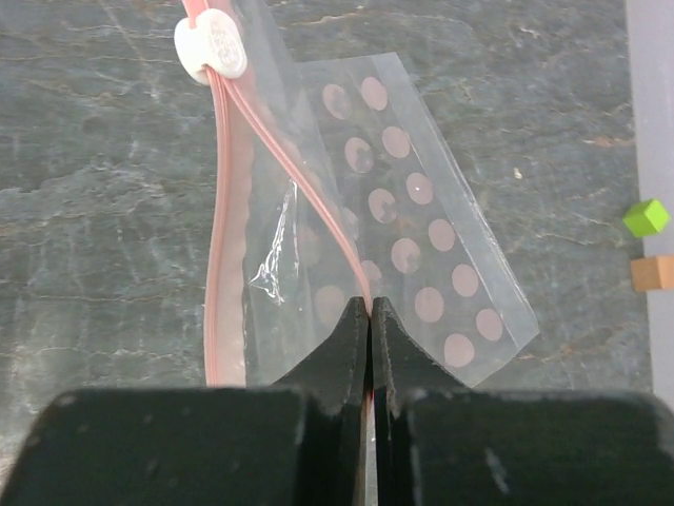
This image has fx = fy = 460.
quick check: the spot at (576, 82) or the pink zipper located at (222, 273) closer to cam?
the pink zipper located at (222, 273)

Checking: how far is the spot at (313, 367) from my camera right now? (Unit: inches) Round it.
approximately 4 inches

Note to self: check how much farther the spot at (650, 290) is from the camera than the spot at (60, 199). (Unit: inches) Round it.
approximately 5 inches

